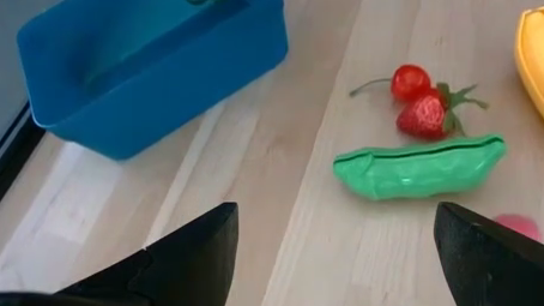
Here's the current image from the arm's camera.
Range to the point at (446, 190)?
A) 35 cm B) 21 cm
B
Range to the point at (442, 168)?
A) 42 cm B) 20 cm
B
Range to the point at (368, 241)?
A) 22 cm B) 38 cm
A
Range to the point at (124, 55)?
A) 21 cm B) 37 cm C) 12 cm
B
Range to the point at (527, 252)?
A) 3 cm B) 16 cm C) 2 cm D) 7 cm
D
Range to the point at (445, 225)?
A) 5 cm B) 9 cm C) 3 cm D) 16 cm
B
Using depth, how far is the point at (442, 168) from the point at (445, 225)?
A) 12 cm B) 6 cm
A
Need depth of the point at (530, 137) from the camera.
A) 22 cm B) 46 cm C) 201 cm D) 96 cm
A
